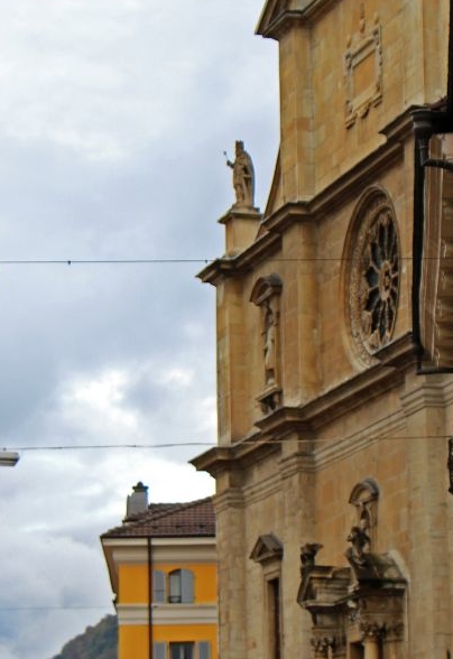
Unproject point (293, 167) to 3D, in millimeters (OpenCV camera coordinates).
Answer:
(1574, -3821, 53945)

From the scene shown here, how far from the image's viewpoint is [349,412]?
50.2m

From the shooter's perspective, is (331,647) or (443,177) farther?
(331,647)

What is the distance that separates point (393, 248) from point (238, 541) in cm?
1041

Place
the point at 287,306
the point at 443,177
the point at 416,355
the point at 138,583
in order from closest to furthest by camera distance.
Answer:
1. the point at 443,177
2. the point at 416,355
3. the point at 287,306
4. the point at 138,583

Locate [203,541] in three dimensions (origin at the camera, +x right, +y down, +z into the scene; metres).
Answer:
(-0.71, 6.60, 71.16)

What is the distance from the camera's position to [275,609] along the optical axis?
5434 centimetres

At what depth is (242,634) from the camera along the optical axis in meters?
55.4

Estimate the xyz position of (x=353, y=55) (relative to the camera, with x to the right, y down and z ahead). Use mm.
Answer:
(2885, -6215, 51824)

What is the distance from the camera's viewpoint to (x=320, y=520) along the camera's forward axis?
51973mm

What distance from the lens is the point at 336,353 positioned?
51744 millimetres

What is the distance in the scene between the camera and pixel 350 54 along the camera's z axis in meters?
52.0

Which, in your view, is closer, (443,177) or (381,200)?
(443,177)

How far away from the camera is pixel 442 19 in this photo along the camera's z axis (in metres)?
47.6

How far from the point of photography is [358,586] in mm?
46588

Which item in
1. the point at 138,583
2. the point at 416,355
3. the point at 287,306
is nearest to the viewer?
the point at 416,355

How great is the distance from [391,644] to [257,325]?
12391 millimetres

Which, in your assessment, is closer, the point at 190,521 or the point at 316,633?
the point at 316,633

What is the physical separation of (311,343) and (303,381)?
0.92 m

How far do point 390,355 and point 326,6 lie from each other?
33.8 feet

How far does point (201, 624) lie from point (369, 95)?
24.0 meters

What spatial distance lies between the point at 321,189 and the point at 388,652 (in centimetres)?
1162

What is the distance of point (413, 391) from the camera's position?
46.2 m
